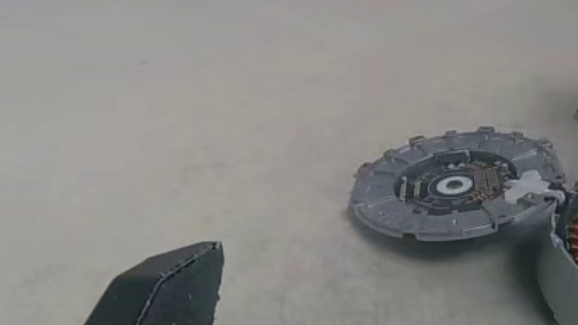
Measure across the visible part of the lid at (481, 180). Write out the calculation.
Real size ≈ 8.0 cm
Edge pixels: (351, 202), (560, 168)
Size in pixels = √((560 − 351)² + (202 − 168)²) = 212 px
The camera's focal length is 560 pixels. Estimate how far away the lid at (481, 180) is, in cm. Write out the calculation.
Depth = focal length × real size / size in pixels = 560 × 8.0 / 212 = 21.1 cm
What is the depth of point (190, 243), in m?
0.21
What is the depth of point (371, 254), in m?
0.20
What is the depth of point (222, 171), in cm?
24.5
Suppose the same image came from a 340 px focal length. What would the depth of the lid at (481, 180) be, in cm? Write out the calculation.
Depth = focal length × real size / size in pixels = 340 × 8.0 / 212 = 12.8 cm
